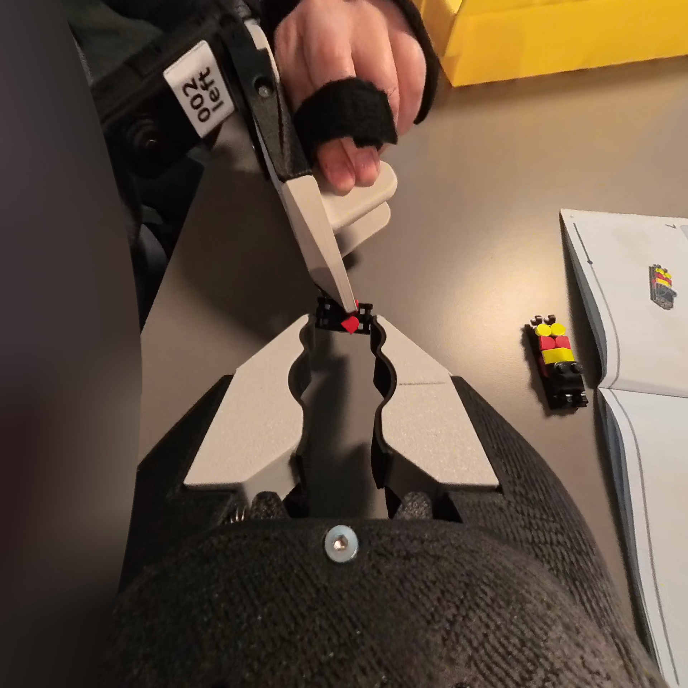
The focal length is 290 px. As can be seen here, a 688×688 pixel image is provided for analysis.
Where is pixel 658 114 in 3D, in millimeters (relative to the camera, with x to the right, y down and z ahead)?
(269, -196, 247)

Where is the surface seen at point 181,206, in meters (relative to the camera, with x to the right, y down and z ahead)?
(-0.211, -0.178, 0.375)

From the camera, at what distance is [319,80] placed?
0.433 ft

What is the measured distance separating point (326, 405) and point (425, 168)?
199mm

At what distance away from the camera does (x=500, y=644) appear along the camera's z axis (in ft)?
0.131

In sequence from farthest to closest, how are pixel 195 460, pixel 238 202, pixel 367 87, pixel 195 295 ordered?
pixel 238 202 > pixel 195 295 > pixel 367 87 > pixel 195 460

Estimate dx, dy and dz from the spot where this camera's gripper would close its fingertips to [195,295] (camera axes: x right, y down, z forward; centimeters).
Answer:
(-9.7, -1.8, 3.5)

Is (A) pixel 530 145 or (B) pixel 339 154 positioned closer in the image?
(B) pixel 339 154

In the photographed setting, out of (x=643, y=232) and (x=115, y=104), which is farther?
(x=643, y=232)

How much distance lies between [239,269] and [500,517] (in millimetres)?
191

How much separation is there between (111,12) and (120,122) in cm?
264.8

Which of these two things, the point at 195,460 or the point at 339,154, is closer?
the point at 195,460

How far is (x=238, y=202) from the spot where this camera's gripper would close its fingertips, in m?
0.138

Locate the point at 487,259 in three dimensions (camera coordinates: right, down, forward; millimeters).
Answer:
(98, -57, 196)

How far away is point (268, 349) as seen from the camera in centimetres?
10.8

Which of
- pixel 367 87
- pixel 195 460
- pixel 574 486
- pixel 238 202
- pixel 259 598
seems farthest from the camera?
pixel 238 202

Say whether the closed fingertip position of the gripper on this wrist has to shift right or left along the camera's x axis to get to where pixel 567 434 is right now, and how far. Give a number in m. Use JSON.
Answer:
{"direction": "right", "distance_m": 0.120}

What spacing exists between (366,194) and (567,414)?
15.9cm

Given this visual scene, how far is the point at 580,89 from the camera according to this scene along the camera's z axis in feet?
0.856

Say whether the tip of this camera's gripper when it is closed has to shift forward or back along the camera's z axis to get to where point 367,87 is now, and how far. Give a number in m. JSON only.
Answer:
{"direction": "back", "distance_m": 0.028}

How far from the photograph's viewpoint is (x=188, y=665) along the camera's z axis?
0.126 ft

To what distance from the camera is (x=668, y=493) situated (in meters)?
0.137

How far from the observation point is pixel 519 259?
0.196 metres

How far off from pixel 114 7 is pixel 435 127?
0.819 feet

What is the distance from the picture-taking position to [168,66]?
0.496 feet

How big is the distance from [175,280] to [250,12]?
0.156m

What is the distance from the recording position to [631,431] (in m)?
0.146
